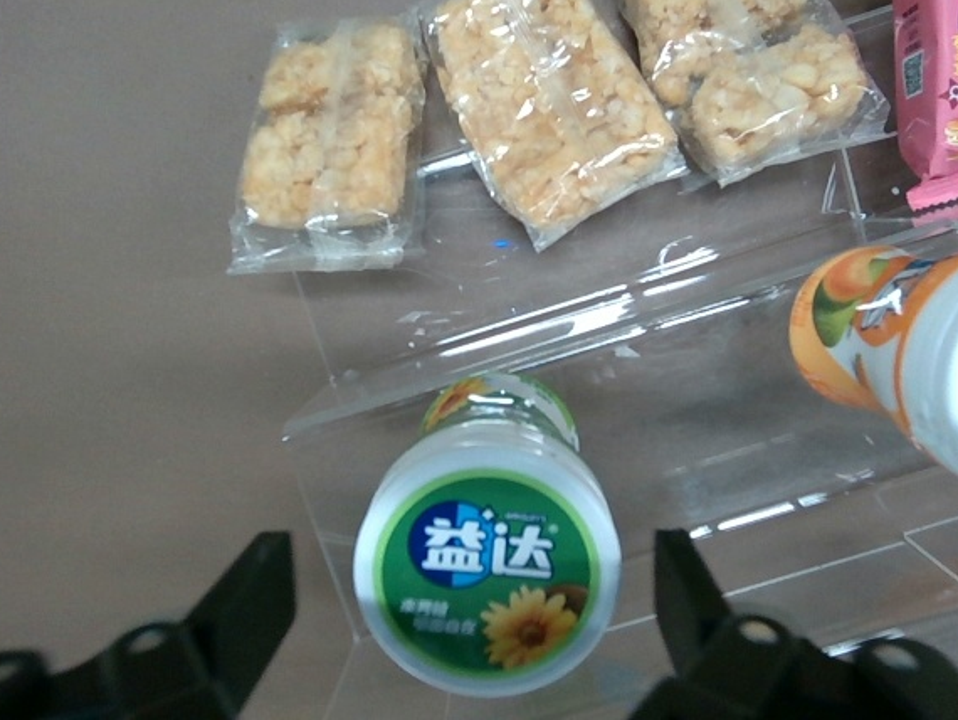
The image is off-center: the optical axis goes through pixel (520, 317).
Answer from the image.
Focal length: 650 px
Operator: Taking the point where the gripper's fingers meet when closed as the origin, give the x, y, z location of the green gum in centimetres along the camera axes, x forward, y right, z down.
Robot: (-2.6, 0.3, -0.6)
